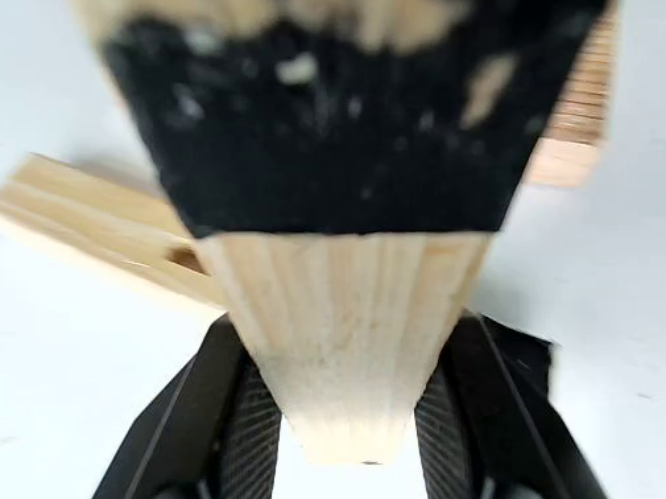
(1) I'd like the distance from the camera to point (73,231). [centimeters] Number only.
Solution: 17.1
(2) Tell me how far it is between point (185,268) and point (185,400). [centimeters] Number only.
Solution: 10.6
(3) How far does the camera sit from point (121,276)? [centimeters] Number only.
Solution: 16.4
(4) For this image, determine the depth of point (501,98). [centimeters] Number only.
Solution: 3.4
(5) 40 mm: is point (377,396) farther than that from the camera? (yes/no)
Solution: yes
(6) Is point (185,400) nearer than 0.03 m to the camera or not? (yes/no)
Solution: no
